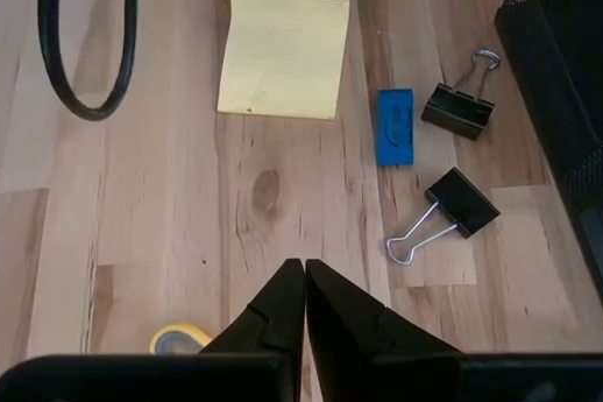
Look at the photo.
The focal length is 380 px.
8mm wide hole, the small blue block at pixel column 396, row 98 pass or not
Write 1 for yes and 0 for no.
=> 0
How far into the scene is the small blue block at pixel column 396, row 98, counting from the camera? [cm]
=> approx. 21.9cm
